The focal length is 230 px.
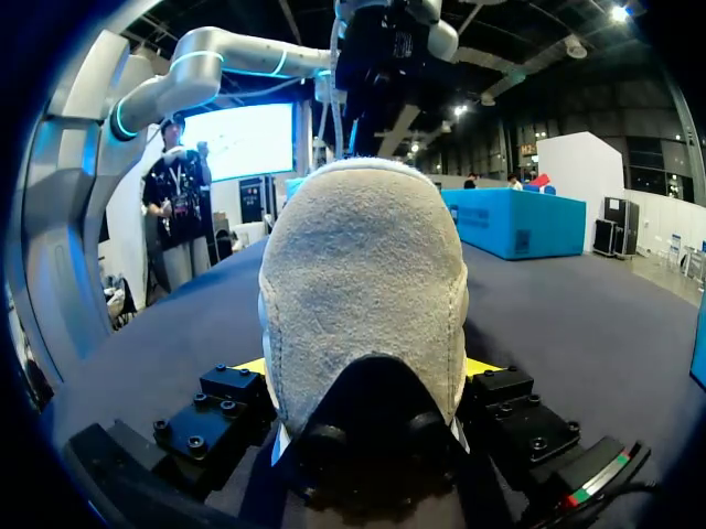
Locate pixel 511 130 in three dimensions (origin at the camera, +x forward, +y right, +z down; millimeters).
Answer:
(4442, 3780, -3720)

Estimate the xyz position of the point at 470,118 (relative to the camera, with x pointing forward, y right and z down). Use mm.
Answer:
(4978, 2839, -4248)

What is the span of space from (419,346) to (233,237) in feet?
15.028

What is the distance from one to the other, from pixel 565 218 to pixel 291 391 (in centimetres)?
59.3

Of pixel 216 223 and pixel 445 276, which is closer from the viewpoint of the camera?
pixel 445 276

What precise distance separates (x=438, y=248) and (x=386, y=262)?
0.061ft

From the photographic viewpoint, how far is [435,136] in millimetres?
5585

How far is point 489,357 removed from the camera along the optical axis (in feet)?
0.505

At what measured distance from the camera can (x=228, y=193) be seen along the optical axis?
3.940m

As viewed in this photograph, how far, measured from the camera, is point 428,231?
73 mm

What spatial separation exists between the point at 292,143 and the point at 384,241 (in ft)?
6.559

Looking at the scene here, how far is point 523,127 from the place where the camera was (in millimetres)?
4106

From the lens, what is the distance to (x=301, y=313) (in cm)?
6.8

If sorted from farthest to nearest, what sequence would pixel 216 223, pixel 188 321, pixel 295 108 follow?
pixel 216 223 > pixel 295 108 > pixel 188 321

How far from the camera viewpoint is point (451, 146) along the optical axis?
5734 millimetres

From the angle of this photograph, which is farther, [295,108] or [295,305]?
[295,108]

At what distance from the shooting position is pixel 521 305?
0.733 ft

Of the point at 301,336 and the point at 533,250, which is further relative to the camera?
the point at 533,250

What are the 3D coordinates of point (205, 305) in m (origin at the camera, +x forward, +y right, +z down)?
(0.262, -0.225, 0.048)

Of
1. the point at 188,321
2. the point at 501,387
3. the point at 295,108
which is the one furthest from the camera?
the point at 295,108

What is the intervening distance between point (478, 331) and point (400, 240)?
0.538 ft

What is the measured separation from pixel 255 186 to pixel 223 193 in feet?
2.395

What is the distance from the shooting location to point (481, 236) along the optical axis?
486 millimetres
